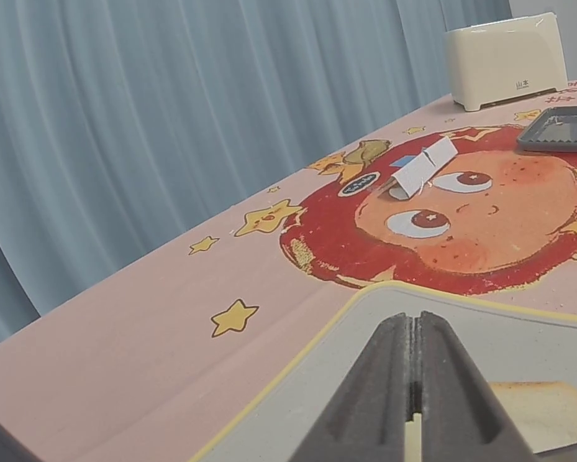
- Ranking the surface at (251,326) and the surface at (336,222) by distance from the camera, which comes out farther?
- the surface at (336,222)
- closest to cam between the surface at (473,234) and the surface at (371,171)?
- the surface at (473,234)
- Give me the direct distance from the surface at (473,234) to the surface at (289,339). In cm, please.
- 14.8 cm
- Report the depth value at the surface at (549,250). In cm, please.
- 16.3 cm
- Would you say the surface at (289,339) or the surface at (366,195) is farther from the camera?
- the surface at (366,195)
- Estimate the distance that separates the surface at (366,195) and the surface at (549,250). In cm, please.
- 20.7 cm
